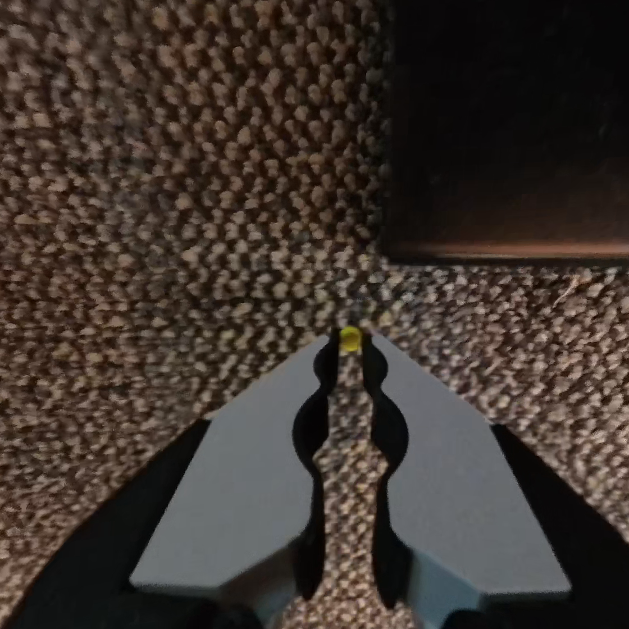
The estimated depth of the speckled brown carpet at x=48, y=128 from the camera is 169 mm.
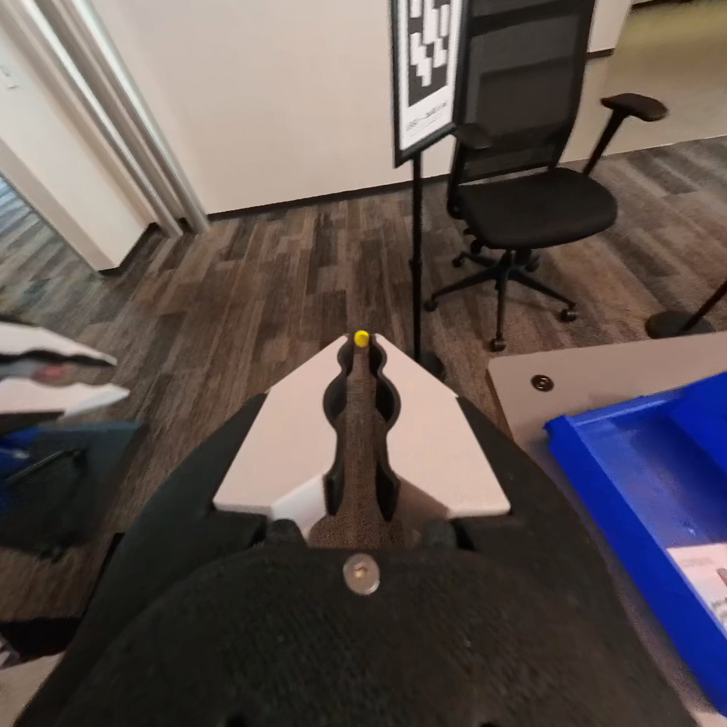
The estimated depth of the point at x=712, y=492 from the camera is 377 mm.
